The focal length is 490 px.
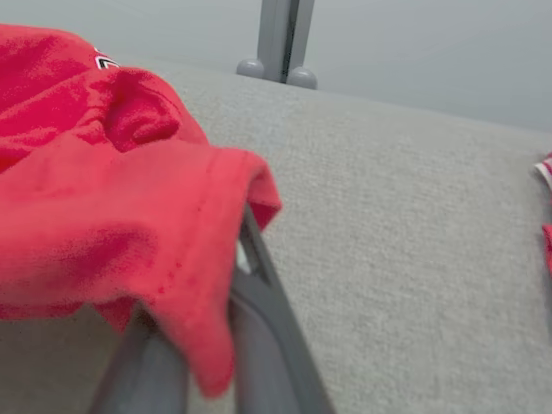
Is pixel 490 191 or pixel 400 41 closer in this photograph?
pixel 490 191

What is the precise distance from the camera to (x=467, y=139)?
33.5cm

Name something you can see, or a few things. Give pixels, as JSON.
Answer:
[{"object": "red hem", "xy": [193, 299]}]

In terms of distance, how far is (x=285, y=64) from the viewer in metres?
0.672

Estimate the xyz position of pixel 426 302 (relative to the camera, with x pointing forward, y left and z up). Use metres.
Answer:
(0.211, -0.061, -0.039)

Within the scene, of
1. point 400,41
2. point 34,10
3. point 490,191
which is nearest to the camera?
point 490,191

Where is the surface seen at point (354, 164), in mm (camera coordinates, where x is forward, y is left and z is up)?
(285, -44, 25)

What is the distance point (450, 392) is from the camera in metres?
0.182

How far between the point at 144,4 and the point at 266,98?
15.69 inches

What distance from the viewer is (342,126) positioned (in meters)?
0.325

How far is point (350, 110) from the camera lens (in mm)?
355

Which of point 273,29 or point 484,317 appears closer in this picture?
point 484,317

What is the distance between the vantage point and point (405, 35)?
0.607 m

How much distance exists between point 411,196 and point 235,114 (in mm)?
122

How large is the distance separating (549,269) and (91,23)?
2.176 feet

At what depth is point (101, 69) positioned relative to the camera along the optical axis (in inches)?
8.38

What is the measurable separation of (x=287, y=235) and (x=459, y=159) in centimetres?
13.9

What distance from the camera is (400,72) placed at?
637 mm
